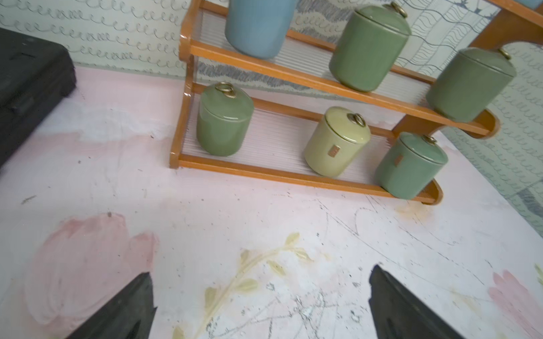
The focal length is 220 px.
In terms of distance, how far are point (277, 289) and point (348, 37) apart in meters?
0.30

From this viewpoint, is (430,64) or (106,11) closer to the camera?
(106,11)

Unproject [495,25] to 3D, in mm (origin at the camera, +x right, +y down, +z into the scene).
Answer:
(370, -224, 377)

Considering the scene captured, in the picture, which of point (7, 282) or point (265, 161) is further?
point (265, 161)

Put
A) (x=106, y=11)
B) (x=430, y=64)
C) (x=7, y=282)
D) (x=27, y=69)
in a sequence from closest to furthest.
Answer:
(x=7, y=282)
(x=27, y=69)
(x=106, y=11)
(x=430, y=64)

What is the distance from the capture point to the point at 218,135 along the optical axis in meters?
0.30

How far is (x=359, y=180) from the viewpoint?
43.0 cm

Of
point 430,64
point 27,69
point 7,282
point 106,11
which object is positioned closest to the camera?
point 7,282

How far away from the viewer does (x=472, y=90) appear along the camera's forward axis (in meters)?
0.31

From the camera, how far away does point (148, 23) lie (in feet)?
1.26

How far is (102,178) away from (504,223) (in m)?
0.78

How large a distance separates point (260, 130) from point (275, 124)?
0.04 meters

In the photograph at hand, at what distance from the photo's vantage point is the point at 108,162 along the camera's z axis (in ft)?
0.96

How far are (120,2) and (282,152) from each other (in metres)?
0.36

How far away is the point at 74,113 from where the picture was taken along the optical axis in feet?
1.05

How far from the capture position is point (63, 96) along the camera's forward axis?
0.32m

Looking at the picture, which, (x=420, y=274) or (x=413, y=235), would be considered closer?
(x=420, y=274)

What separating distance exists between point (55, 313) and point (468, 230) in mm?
641

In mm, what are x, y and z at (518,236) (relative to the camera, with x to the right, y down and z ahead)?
(528, 134, 511)

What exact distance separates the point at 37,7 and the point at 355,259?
0.61 meters

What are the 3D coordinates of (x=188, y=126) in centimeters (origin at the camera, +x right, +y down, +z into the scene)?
(-13.8, -6.6, 36.3)

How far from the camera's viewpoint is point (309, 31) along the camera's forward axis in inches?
19.03

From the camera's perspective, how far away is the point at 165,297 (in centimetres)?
23.3
